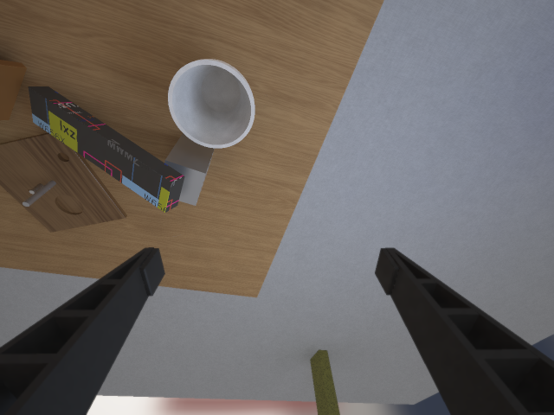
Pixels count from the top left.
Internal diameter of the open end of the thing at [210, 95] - 9.0 centimeters
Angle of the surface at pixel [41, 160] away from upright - 90°
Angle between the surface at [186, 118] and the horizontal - 82°
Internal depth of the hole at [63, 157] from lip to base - 0.7 centimeters
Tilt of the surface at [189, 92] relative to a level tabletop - 75°
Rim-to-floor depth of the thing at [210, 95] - 7.9 centimeters
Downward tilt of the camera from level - 52°
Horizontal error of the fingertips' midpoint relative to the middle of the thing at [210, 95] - 6.2 centimeters
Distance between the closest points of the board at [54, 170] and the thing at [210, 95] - 20.9 centimeters
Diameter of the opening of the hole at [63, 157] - 1.6 centimeters
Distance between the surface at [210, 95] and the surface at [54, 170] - 29.3 centimeters
